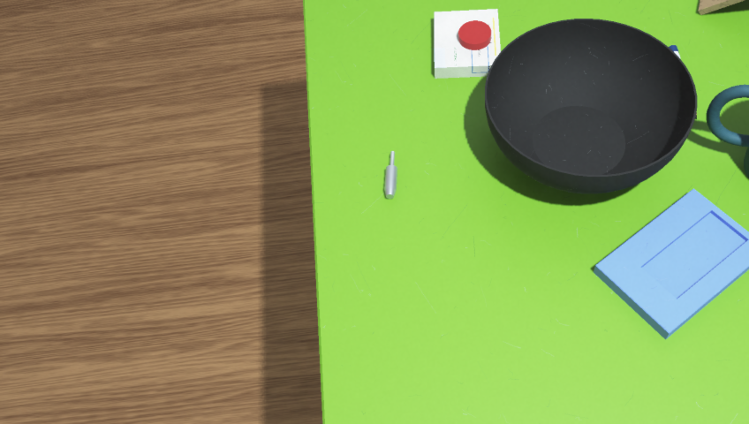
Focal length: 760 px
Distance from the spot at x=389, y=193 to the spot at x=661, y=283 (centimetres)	23 centimeters
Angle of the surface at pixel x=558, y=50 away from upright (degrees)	26°
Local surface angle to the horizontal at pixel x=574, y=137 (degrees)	0°
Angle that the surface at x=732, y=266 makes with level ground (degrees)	0°
